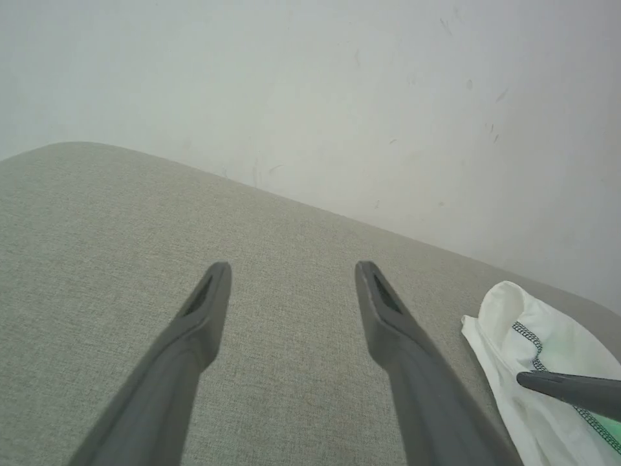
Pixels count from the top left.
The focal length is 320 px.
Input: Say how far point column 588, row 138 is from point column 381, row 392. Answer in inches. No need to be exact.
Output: 25
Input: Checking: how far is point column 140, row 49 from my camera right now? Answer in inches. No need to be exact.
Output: 20
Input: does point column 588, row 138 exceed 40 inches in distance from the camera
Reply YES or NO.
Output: NO
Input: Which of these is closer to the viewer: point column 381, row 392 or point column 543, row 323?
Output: point column 381, row 392
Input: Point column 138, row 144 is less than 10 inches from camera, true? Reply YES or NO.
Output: NO
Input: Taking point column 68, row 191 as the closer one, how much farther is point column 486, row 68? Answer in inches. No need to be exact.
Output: 7
